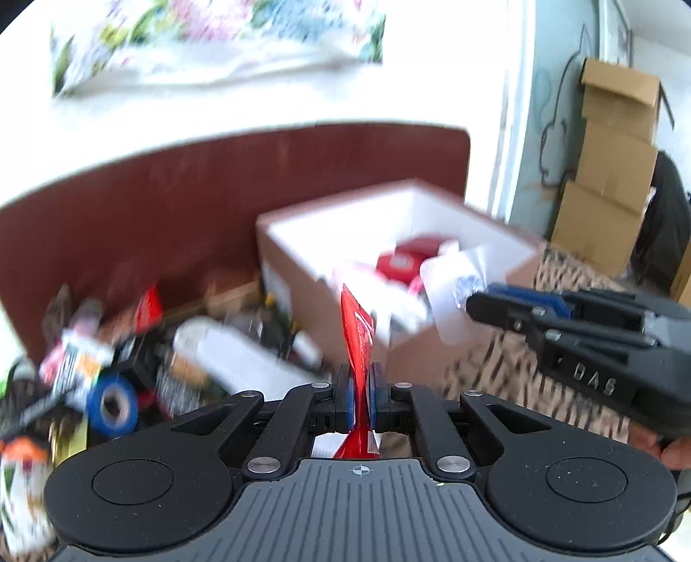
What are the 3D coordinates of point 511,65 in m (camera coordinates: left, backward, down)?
(-0.396, -0.610, -0.590)

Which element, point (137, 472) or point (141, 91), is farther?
point (141, 91)

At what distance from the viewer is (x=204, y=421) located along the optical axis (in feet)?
0.259

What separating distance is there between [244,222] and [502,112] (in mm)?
714

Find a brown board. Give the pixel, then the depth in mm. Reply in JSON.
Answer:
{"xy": [194, 203], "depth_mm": 360}

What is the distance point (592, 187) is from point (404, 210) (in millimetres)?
961

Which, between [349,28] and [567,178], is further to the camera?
[567,178]

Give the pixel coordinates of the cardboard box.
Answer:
(454, 352)

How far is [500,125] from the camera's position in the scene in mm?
713

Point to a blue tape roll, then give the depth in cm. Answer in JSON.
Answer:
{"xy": [113, 404], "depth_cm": 24.2}

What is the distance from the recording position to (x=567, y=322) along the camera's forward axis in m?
0.129

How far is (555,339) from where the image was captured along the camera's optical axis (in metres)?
0.119

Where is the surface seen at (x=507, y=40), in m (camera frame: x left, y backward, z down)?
(-0.385, -0.572, -0.655)

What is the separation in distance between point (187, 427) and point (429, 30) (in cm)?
68.2

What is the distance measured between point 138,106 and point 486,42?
2.390ft

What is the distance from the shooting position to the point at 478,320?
180 millimetres

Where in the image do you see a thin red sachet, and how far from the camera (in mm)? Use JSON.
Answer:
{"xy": [357, 337], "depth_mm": 154}

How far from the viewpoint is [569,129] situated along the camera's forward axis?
3.141ft

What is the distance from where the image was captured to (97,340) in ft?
0.882

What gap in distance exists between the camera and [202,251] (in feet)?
1.300

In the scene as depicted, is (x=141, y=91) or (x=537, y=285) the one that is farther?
(x=537, y=285)
